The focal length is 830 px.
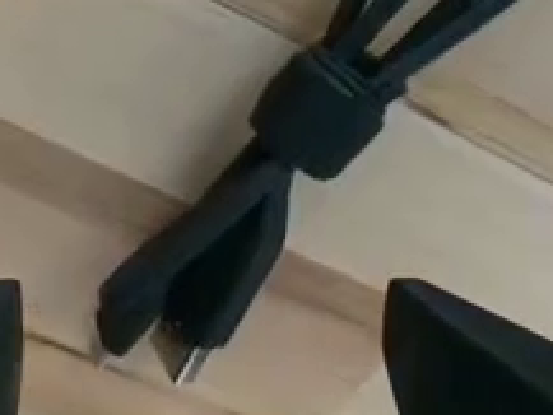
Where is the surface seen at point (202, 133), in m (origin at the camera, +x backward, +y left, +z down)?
(-0.148, 0.014, -0.013)

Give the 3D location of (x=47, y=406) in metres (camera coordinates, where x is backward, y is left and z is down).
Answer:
(-0.187, 0.053, 0.046)

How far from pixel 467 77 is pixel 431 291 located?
54 millimetres

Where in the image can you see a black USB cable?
(327, 105)

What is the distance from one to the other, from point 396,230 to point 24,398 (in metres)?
0.091

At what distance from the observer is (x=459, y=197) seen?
0.161m

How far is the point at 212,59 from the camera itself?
140mm

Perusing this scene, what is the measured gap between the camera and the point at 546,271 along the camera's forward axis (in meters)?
0.173

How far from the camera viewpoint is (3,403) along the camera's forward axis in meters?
0.091

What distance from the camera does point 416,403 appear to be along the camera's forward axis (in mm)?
101

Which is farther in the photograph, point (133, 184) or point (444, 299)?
point (133, 184)

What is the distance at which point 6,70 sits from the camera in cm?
13.8

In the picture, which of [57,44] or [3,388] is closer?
[3,388]

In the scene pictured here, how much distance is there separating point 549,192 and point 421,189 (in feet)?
0.076

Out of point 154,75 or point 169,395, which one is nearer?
point 154,75

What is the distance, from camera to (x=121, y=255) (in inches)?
6.43

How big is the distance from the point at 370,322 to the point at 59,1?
0.092m

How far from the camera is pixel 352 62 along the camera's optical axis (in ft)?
0.448
